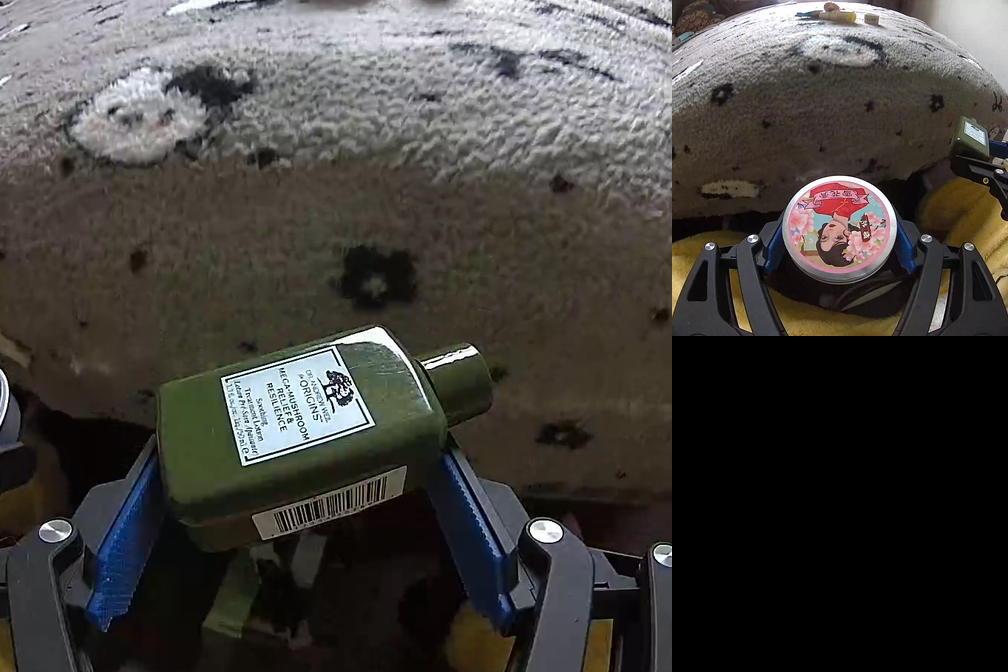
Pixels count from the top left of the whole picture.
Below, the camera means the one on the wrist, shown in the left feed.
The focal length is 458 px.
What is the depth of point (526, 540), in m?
0.07
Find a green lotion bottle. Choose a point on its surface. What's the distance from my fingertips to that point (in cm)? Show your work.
Where the fingertips would meet: pixel (298, 454), depth ~ 12.9 cm
Green lotion bottle: pixel (305, 427), depth ~ 9.6 cm
Forward = object depth - fingertip depth = 9.6 - 12.9 = -3.3 cm
Right of the fingertips ~ 0.1 cm
Down from the fingertips ~ -1.5 cm
Distance = sqrt(forward**2 + right**2 + down**2) = sqrt((-3.3)**2 + 0.1**2 + (-1.5)**2) = 3.6 cm
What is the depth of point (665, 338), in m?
0.13
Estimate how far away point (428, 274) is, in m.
0.15
